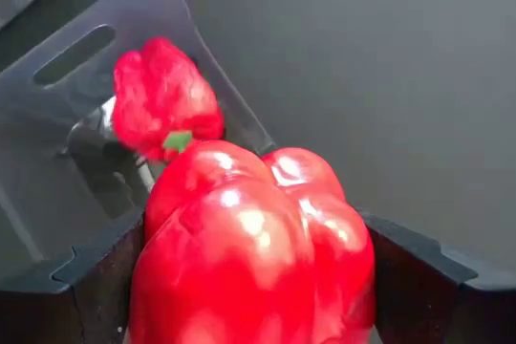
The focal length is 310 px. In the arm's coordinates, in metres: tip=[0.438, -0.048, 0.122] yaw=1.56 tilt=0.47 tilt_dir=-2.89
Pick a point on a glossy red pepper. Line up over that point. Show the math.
Glossy red pepper: at (248, 249)
Spot straight below the gripper: (252, 225)
Gap right in the picture ≈ 0.001 m
Gap up in the picture ≈ -0.002 m
Picture right, in the arm's axes = (cos(yaw), sin(yaw)) = (cos(1.56), sin(1.56)) = (0.011, 1.000)
Picture up, in the arm's axes = (-sin(yaw), cos(yaw)) = (-1.000, 0.011)
Move = gap right × picture right + gap up × picture up = 0.001 × (0.011, 1.000) + (-0.002) × (-1.000, 0.011) = (0.002, 0.001) m
Goal = tip + move = (0.438, -0.048) + (0.002, 0.001) = (0.440, -0.047) m
Distance to move = √(0.002² + 0.001²) = 0.002 m
Lined up before the move (within 0.02 m)? 0.002 < 0.02, so yes
